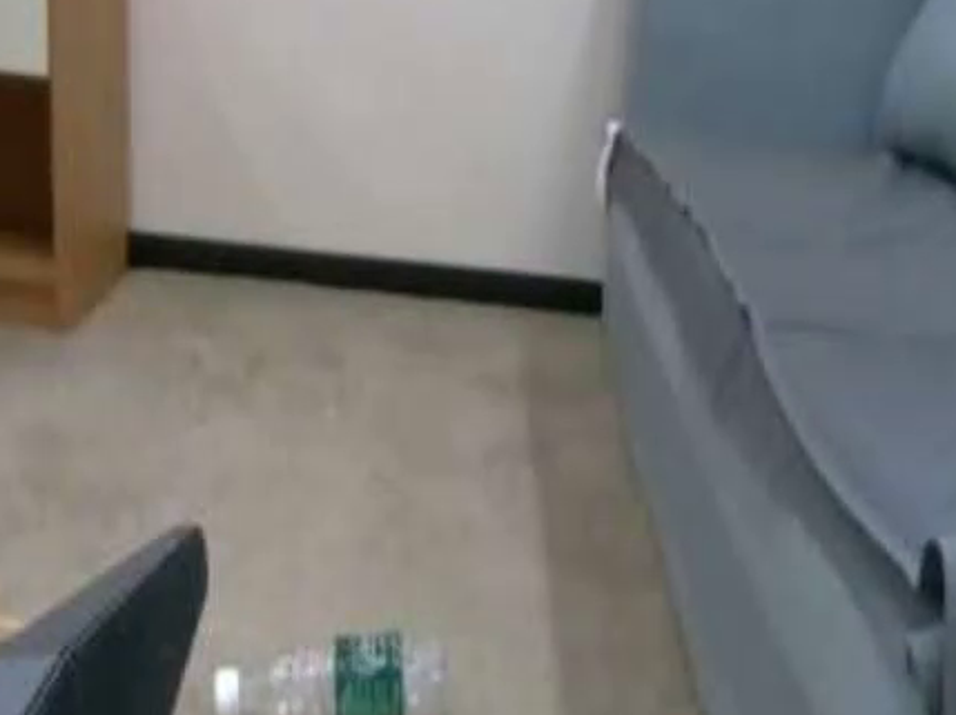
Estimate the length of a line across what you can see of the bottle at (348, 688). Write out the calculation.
Physical span ≈ 18.0 cm
Opposite edges: (215, 688), (444, 688)
Span in the image = 444 − 215 = 229 px
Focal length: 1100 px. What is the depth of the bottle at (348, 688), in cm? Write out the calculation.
Depth = focal length × physical span ÷ span in the image = 1100 × 18.0 ÷ 229 = 86.5 cm
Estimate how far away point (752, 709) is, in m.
0.721
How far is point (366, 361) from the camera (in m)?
1.623
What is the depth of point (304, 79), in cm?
184.2
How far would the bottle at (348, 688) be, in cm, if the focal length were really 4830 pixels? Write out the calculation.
Depth = focal length × physical span ÷ span in the image = 4830 × 18.0 ÷ 229 = 379.7 cm
